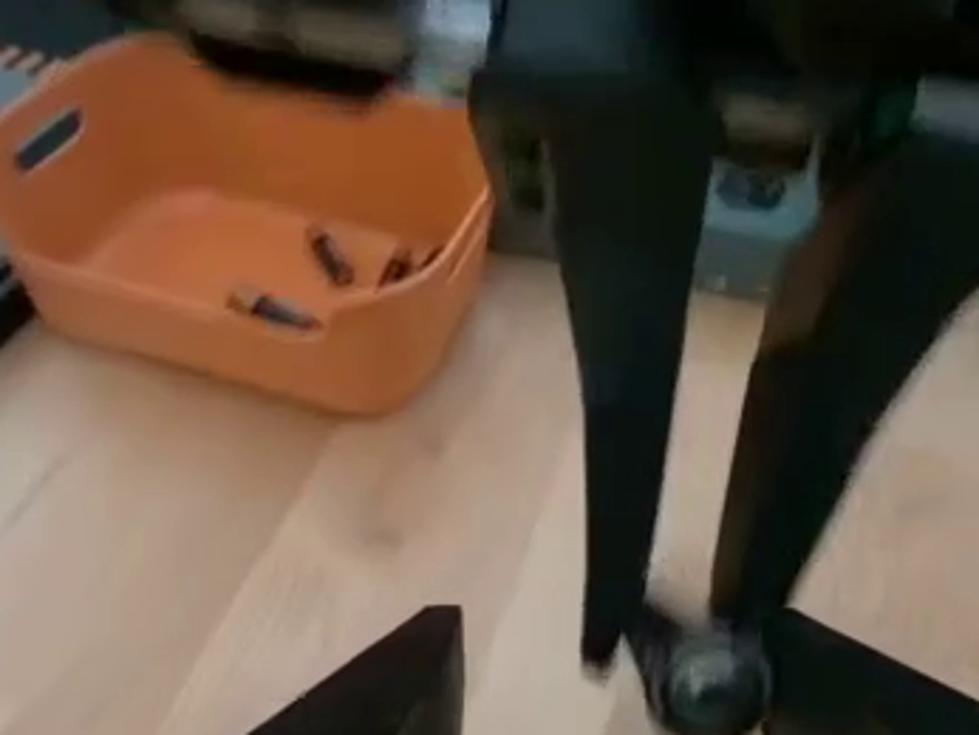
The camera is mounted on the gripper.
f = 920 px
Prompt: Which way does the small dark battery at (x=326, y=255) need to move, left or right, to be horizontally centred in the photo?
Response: right

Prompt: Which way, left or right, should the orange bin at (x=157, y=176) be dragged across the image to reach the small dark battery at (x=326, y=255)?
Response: right

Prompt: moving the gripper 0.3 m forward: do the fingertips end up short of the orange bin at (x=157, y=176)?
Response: yes

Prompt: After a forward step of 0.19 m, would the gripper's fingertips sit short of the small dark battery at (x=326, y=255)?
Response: yes

